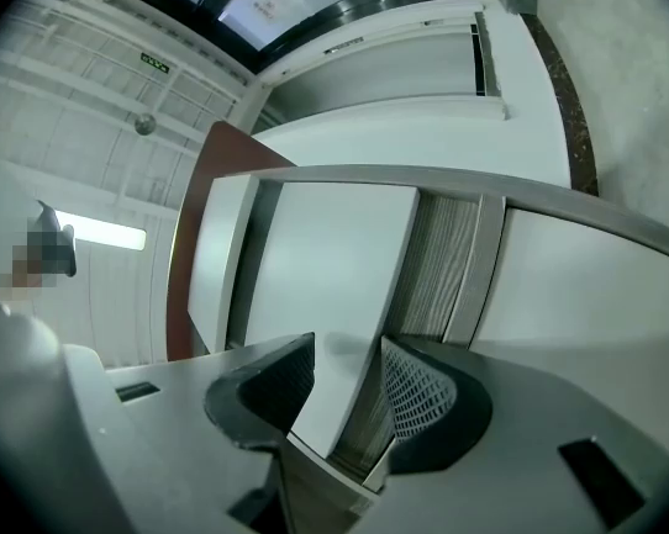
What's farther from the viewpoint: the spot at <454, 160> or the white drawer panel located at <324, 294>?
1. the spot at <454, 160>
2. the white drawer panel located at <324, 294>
1
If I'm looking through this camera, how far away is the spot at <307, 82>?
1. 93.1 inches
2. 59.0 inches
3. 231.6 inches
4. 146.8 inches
2
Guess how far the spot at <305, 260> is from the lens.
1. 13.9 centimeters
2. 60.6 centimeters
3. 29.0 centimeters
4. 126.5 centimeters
1
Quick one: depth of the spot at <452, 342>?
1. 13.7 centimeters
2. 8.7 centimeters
2
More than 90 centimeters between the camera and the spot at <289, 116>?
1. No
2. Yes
2
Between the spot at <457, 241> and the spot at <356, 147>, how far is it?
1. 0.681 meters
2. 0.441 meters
1
